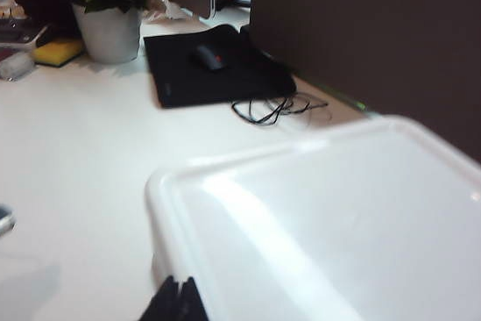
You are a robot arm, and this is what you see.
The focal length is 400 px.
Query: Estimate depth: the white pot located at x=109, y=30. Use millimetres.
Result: 862 millimetres
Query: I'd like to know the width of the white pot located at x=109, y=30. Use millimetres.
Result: 125 millimetres
